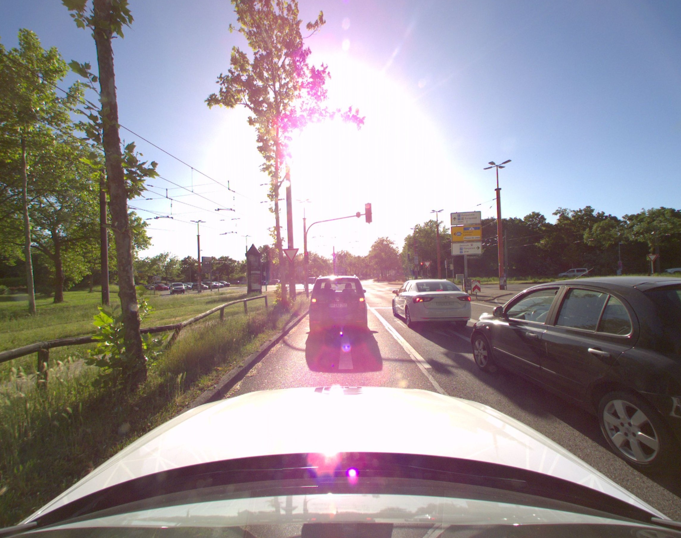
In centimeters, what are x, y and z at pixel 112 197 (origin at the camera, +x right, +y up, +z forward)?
(-284, 87, 355)

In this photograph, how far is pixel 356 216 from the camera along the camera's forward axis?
1730 centimetres

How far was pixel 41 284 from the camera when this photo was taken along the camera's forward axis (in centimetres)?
3428

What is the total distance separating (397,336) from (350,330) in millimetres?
1426

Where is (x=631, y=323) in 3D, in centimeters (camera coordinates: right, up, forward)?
(245, -45, 249)

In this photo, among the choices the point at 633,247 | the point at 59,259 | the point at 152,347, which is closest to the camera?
the point at 152,347

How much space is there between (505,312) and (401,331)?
13.5 ft

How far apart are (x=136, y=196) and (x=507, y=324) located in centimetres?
538

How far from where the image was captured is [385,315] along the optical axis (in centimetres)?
1157

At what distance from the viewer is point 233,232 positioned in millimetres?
21964

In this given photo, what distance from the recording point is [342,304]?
26.8ft

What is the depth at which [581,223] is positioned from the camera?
6042 cm

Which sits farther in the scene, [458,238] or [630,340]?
[458,238]

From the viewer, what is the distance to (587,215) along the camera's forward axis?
60.2 meters

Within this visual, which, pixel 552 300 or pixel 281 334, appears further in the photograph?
pixel 281 334

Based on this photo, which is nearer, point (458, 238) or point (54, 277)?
point (458, 238)

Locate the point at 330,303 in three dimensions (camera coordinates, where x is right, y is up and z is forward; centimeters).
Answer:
(-29, -95, 811)

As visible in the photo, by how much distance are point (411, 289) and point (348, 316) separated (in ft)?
7.87

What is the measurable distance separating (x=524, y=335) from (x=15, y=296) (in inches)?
1988

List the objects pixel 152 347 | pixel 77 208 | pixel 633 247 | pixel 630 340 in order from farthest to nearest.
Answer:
pixel 633 247 > pixel 77 208 > pixel 152 347 > pixel 630 340

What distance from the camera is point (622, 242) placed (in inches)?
2105

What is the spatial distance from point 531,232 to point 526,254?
4.43 meters

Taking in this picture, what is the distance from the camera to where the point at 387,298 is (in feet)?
72.2
